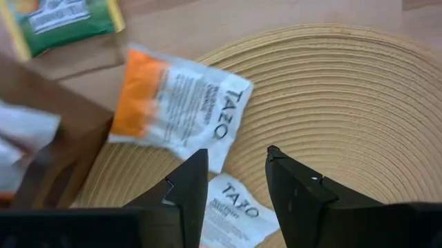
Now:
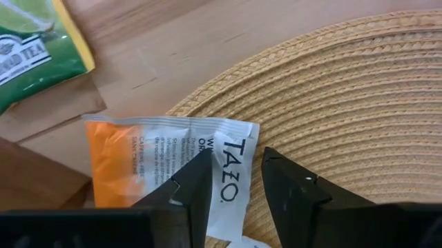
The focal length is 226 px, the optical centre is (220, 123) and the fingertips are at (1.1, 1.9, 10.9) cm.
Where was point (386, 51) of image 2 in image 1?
[324, 47]
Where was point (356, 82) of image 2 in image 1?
[306, 65]
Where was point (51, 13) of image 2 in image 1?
out of view
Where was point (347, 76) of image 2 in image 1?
[300, 61]
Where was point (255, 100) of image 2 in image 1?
[250, 67]
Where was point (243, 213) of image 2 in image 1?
[227, 151]
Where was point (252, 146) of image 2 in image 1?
[246, 98]
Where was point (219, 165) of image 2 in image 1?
[219, 108]
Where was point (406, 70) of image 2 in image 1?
[335, 61]
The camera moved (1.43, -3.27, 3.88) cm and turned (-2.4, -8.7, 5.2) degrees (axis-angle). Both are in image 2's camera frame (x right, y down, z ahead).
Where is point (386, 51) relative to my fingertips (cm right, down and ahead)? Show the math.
Match in image 1: (324, 47)
Lens distortion: small
Without the rotation = (324, 47) rotated by (2.4, 8.7, -5.2) degrees = (362, 17)
Disparity in y = 17 - 51 = -34 px
Pixels from centre = 17 - 123 = -106 px
Depth = (focal length * move down - pixels from centre * move ahead) / disparity = (226 * (-3.27) - (-106) * 3.88) / (-34) = (-739.02 - (-411.28)) / (-34) = -327.74 / (-34) = 9.6 cm
Right of the camera = (x - centre x) * depth / focal length = (386 - 220) * 9.6 / 226 = 7.1 cm
Down from the camera = (y - centre y) * depth / focal length = (51 - 123) * 9.6 / 226 = -3.1 cm
From the fingertips = (right, down, depth) - fingertips = (7.1, -3.1, 9.6) - (1.1, 1.9, 10.9) = (6.0, -5.0, -1.3) cm
Would closing now pinch that exact spot? no
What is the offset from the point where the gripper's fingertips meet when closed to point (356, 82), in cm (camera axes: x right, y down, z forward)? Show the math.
Match in image 1: (306, 65)
Lens distortion: small
Without the rotation = (306, 65) rotated by (2.4, 8.7, -5.2) degrees = (343, 40)
Disparity in y = 40 - 82 = -42 px
Pixels from centre = 40 - 123 = -83 px
Depth = (focal length * move down - pixels from centre * move ahead) / disparity = (226 * (-3.27) - (-83) * 3.88) / (-42) = (-739.02 - (-322.04)) / (-42) = -416.98 / (-42) = 9.9 cm
Right of the camera = (x - centre x) * depth / focal length = (356 - 220) * 9.9 / 226 = 6.0 cm
Down from the camera = (y - centre y) * depth / focal length = (82 - 123) * 9.9 / 226 = -1.8 cm
From the fingertips = (right, down, depth) - fingertips = (6.0, -1.8, 9.9) - (1.1, 1.9, 10.9) = (4.9, -3.7, -1.0) cm
Would closing now pinch that exact spot? no
